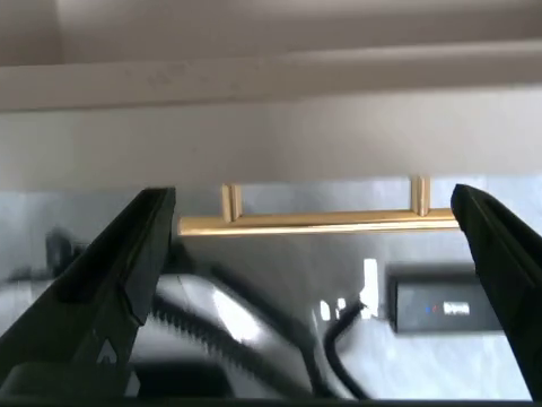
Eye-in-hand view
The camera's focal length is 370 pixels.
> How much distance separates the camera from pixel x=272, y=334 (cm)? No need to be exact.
42 centimeters
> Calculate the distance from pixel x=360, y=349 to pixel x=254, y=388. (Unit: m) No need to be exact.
0.32 meters
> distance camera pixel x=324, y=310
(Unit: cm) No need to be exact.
66 centimeters
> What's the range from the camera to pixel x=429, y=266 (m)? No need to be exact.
0.63 meters
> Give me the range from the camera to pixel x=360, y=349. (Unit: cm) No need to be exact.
66 centimeters
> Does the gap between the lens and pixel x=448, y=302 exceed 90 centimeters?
nope
